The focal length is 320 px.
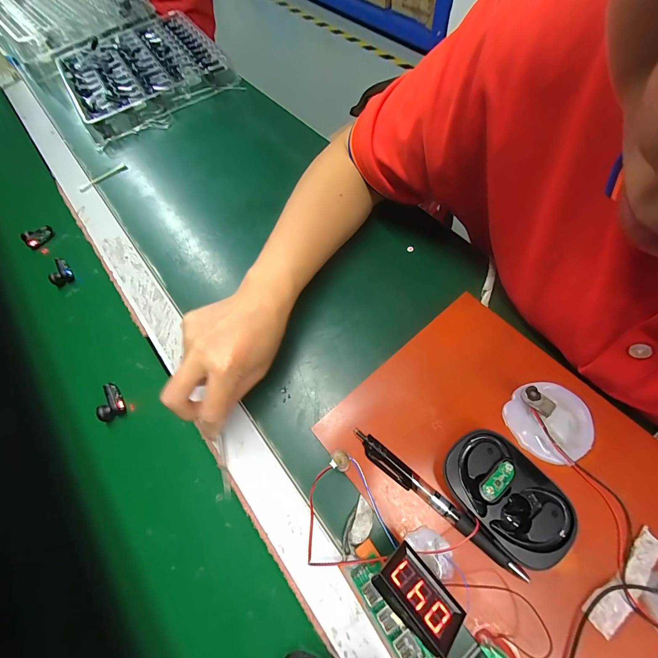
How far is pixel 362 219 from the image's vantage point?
1.160 feet

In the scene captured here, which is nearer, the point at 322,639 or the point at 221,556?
the point at 322,639

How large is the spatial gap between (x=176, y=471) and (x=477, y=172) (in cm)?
36.5

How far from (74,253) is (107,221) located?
0.056 m

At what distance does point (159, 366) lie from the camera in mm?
334

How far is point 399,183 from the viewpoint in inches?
11.89

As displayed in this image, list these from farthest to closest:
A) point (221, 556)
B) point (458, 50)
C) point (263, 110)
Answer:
point (263, 110)
point (221, 556)
point (458, 50)

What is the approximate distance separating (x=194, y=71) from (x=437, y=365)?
55.3 cm

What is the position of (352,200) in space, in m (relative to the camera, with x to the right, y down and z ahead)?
(0.024, -0.132, 0.326)

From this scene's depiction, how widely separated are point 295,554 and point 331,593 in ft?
0.122

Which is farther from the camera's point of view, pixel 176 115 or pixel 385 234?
pixel 176 115

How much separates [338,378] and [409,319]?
0.098 meters

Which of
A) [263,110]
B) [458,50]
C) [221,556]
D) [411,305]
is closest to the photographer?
[458,50]

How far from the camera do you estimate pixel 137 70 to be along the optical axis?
19.21 inches

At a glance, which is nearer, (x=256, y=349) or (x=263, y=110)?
(x=256, y=349)

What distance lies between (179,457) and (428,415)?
0.229 m

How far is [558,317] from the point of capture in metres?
0.251

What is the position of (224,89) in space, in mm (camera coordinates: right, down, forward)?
(-168, -385, 512)

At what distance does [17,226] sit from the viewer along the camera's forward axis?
432 mm

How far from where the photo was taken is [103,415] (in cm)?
30.5

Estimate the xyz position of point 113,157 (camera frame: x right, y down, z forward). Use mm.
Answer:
(-321, -255, 475)

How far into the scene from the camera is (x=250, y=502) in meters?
0.272

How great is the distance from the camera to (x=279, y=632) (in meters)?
0.233
